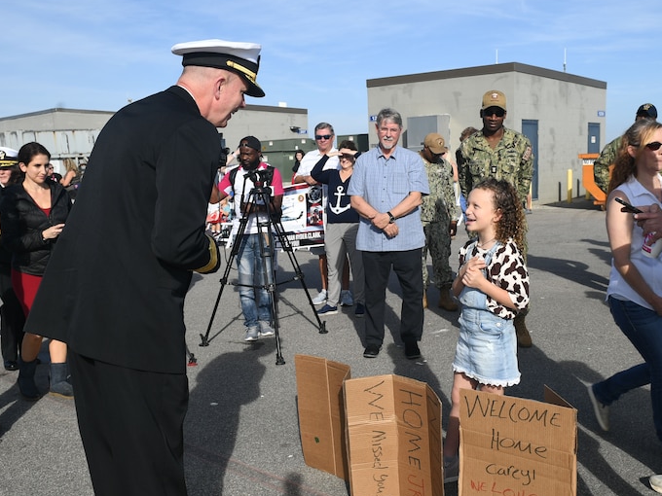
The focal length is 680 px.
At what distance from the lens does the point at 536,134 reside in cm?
2102

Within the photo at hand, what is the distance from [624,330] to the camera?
3561mm

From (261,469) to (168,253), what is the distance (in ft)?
6.95

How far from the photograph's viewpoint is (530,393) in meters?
4.73

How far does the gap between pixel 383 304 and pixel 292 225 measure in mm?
2046

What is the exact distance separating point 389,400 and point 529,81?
1910 cm

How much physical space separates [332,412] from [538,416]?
129 cm

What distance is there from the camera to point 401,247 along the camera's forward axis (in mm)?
5795

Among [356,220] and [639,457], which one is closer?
[639,457]

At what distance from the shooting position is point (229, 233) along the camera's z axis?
7.05 m

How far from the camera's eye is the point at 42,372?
6189 millimetres

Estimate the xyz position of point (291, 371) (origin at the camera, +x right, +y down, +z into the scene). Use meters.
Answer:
(-0.33, 1.03, 5.71)

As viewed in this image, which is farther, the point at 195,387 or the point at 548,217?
the point at 548,217

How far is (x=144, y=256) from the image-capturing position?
227 cm

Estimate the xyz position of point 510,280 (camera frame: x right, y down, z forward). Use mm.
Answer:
(885, 160, 3314)

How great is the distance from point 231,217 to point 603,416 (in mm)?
4217

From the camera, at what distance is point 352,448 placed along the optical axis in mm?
3294

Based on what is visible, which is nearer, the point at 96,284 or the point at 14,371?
the point at 96,284

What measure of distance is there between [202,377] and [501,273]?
3.18 meters

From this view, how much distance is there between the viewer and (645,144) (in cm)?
326

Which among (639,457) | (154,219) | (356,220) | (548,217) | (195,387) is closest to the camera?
(154,219)

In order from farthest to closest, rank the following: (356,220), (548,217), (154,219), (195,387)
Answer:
(548,217), (356,220), (195,387), (154,219)

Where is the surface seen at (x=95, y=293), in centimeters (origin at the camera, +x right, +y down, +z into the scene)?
(-76, 15, 227)
